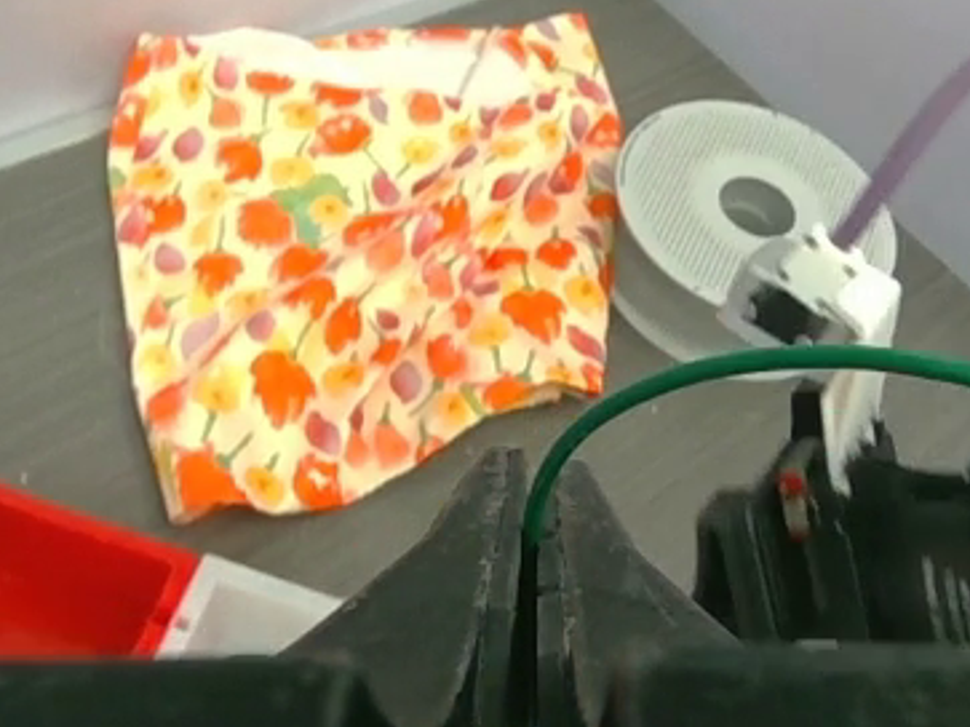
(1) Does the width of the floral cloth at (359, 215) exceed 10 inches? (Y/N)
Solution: Y
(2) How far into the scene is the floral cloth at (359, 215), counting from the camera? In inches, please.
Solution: 30.1 inches
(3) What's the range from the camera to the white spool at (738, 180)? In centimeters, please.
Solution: 79.7 centimeters
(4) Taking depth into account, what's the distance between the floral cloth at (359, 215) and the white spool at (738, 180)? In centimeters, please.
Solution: 26.0 centimeters
